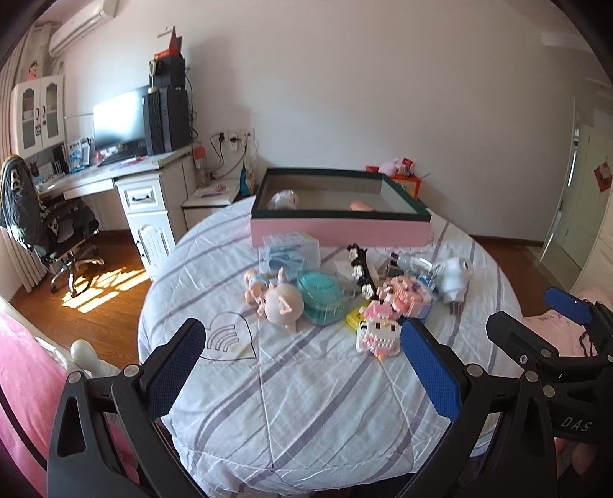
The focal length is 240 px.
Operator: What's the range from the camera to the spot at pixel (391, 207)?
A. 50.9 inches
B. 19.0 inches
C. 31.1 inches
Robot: B
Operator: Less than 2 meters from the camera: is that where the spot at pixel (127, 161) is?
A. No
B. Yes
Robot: B
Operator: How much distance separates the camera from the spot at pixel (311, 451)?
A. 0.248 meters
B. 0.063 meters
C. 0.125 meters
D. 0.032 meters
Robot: C
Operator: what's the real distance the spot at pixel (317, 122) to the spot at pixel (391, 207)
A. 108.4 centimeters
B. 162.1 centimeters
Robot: A
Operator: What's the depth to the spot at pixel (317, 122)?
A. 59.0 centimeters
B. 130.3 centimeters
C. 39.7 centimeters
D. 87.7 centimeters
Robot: B
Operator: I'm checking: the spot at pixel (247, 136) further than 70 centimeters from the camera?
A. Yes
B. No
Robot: A
